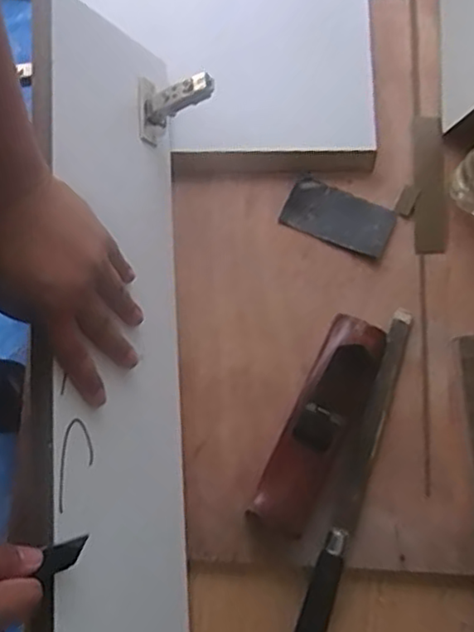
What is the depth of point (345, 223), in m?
0.610
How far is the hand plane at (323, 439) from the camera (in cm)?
54.3
